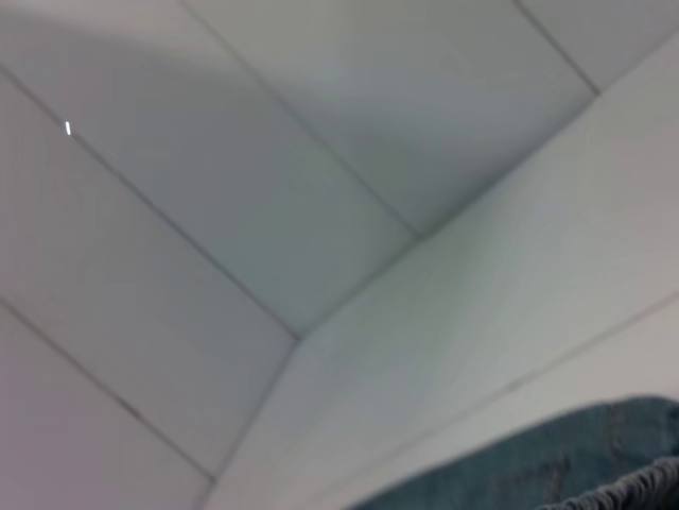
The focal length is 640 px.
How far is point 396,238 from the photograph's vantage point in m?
1.201

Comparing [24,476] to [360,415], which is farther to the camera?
[24,476]

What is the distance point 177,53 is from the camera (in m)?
1.133

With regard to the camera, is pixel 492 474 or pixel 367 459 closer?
pixel 492 474

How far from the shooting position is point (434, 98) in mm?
1030

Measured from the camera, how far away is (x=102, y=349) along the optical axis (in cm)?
111.3

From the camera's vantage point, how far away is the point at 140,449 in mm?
1077

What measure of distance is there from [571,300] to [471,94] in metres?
0.514

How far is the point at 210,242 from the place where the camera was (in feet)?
4.336

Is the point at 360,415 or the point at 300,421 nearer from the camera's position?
the point at 360,415

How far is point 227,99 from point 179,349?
0.468m

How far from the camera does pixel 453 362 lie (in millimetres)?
689

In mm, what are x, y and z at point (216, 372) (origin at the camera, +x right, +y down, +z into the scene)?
(-247, 222, 1236)

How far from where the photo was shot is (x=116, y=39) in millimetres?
1149

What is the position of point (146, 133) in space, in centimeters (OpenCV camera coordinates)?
(-37.8, -23.4, 122.8)

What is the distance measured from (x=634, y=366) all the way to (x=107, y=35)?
1050mm

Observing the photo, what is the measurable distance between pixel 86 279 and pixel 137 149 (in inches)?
10.78

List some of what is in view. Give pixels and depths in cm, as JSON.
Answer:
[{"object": "waist", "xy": [573, 479], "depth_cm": 38.7}]
